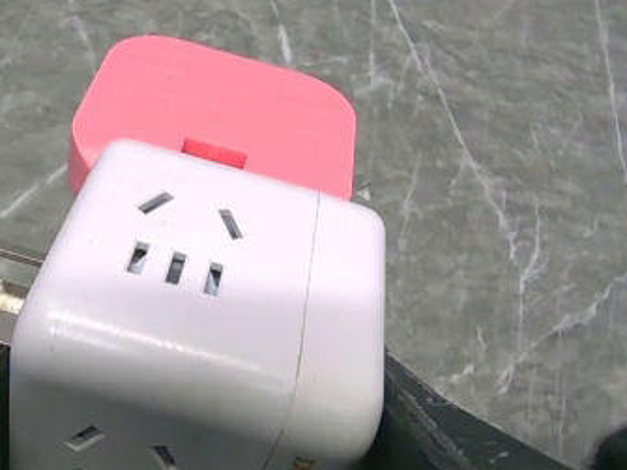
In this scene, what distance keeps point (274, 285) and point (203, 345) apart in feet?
0.058

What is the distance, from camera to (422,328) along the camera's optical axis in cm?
38.4

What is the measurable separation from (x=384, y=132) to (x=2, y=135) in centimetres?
22.4

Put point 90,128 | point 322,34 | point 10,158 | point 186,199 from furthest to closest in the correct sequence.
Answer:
point 322,34
point 10,158
point 90,128
point 186,199

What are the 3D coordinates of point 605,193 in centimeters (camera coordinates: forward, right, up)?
(51.4, 19.1, 2.7)

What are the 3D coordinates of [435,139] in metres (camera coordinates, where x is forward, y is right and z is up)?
(0.470, 0.074, 0.059)

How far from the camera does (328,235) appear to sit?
13.2 centimetres

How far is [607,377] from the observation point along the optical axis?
0.423 metres

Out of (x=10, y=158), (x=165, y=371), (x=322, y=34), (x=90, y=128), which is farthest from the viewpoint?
(x=322, y=34)

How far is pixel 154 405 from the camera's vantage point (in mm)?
106

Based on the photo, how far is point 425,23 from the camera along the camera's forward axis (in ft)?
1.752

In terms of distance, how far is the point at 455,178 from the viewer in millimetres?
458

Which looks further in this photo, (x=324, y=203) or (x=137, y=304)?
(x=324, y=203)

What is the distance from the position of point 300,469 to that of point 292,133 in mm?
87

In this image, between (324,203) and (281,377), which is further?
(324,203)

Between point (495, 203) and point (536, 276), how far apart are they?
5.1 centimetres

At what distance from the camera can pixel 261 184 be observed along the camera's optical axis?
0.136 meters

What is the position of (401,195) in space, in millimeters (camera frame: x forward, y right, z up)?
(430, 49, 22)

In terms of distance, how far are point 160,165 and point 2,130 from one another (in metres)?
0.243

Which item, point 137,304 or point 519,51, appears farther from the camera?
point 519,51

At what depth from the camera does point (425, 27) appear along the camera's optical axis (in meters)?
0.531

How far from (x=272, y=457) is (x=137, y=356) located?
27mm

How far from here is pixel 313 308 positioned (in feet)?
0.388
